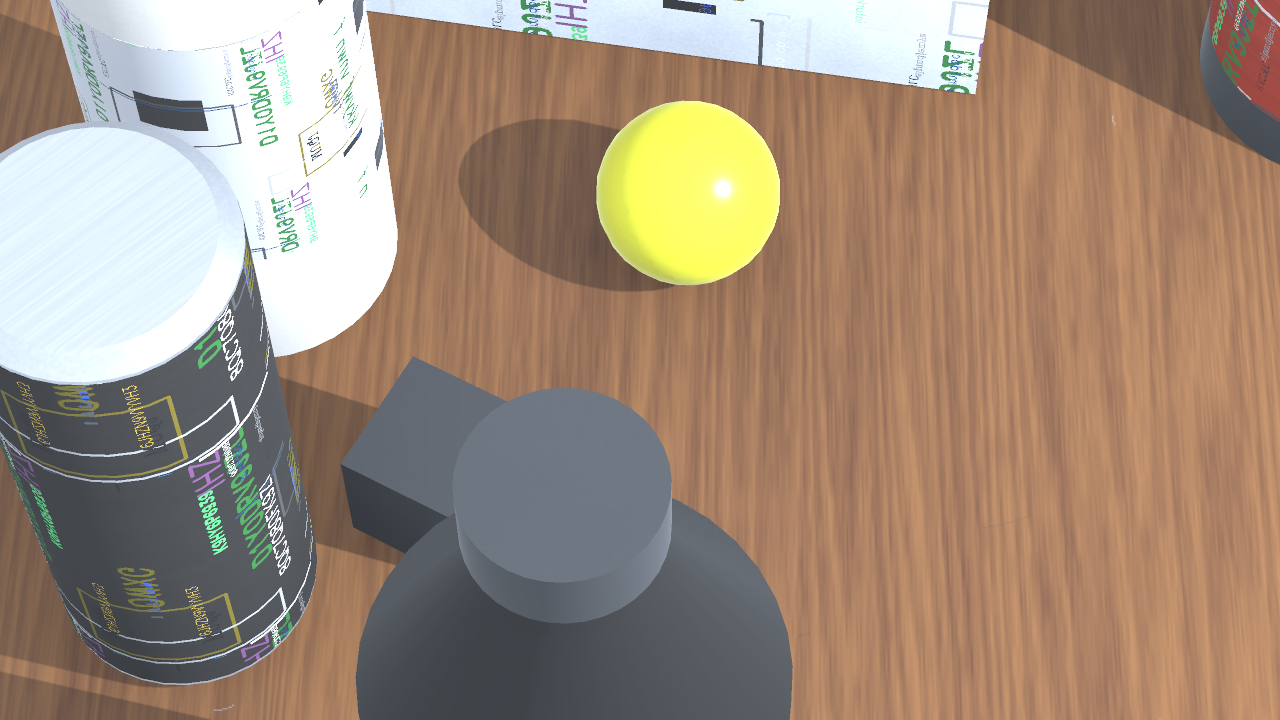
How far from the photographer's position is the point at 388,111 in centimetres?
70.3

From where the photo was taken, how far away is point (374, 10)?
28.18 inches

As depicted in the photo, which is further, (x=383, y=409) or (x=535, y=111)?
(x=535, y=111)

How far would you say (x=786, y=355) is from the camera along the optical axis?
671mm

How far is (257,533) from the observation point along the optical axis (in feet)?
1.94

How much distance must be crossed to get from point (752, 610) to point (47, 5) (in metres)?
0.32

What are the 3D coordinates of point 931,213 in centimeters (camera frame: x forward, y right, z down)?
(68.9, 6.5, -3.3)

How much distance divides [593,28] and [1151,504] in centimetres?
16.9

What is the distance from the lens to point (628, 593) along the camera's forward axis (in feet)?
1.39

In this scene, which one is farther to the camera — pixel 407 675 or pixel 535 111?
pixel 535 111

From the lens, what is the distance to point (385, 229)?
26.27 inches

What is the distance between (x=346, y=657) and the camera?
25.04 inches

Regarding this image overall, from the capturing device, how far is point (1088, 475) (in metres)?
0.66

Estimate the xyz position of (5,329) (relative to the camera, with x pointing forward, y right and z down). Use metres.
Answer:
(0.520, -0.107, -0.005)

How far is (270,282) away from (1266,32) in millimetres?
219

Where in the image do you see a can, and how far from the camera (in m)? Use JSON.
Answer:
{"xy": [147, 404], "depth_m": 0.530}

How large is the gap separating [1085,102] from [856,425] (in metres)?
0.10

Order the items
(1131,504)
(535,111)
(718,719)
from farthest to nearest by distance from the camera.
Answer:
(535,111)
(1131,504)
(718,719)
